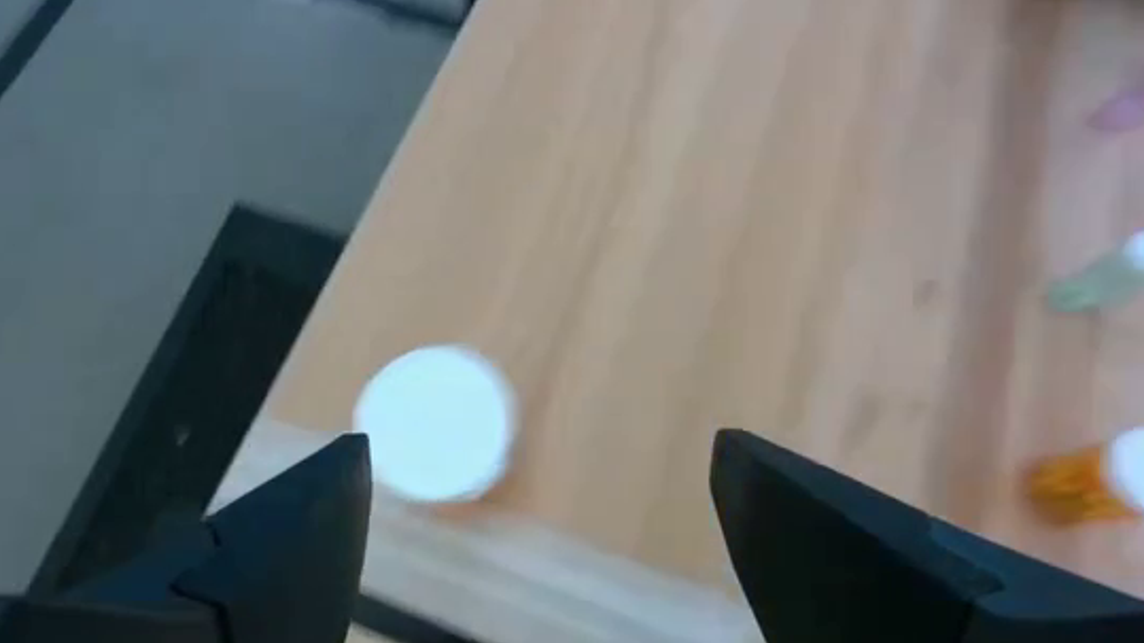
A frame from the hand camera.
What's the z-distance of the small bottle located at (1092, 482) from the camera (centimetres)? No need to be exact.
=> About 35 centimetres.
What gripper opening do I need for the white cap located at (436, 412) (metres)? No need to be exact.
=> About 0.05 metres, judging by the image.
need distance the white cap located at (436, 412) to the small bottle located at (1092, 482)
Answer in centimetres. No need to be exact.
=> approx 36 centimetres
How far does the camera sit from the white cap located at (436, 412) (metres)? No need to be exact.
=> It's about 0.20 metres away.
